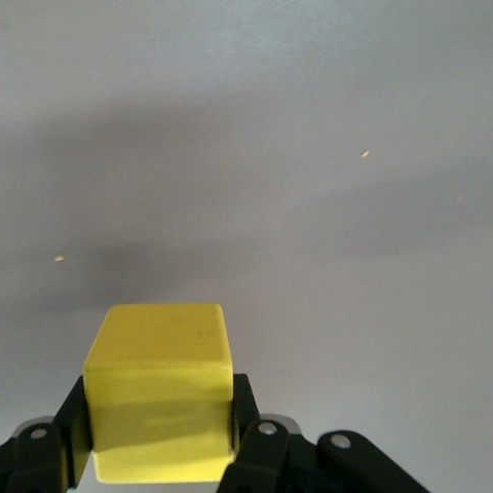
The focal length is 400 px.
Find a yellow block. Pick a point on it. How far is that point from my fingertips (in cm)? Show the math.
Where the fingertips would meet: at (163, 392), depth: about 16.4 cm
Yellow block: at (158, 367), depth: about 13.5 cm
Forward = object depth - fingertip depth = 13.5 - 16.4 = -2.9 cm
Right of the fingertips: about 0.0 cm
Down from the fingertips: about -1.9 cm
Distance = sqrt(forward^2 + right^2 + down^2) = sqrt((-2.9)^2 + 0.0^2 + (-1.9)^2) = 3.5 cm
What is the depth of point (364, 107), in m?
0.27
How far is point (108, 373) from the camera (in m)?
0.13
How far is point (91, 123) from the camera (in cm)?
28.1
